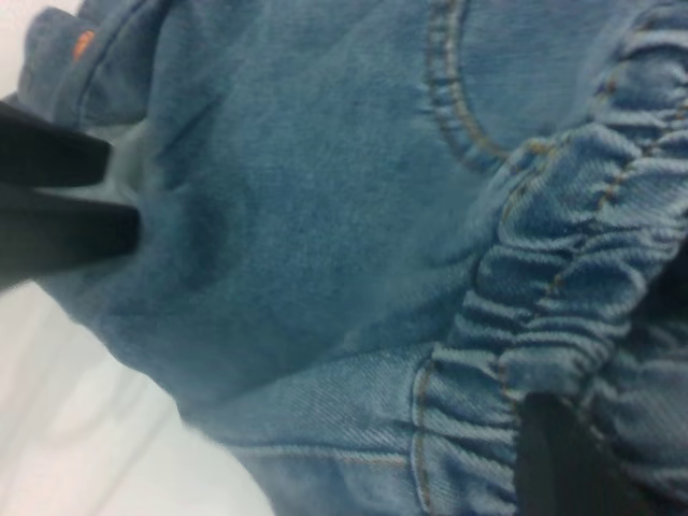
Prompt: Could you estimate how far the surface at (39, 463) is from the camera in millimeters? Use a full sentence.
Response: The surface at (39, 463) sits 348 mm from the camera.

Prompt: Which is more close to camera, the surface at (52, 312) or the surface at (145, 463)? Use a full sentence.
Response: In the comparison between the surface at (52, 312) and the surface at (145, 463), the closer to the camera is the surface at (145, 463).

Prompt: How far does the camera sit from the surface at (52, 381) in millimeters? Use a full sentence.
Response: The camera sees the surface at (52, 381) at a depth of 357 mm.

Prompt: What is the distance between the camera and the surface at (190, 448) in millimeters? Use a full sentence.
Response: The surface at (190, 448) appears at a camera distance of 269 mm.

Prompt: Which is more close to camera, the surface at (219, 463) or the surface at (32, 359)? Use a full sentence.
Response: In the comparison between the surface at (219, 463) and the surface at (32, 359), the closer to the camera is the surface at (219, 463).

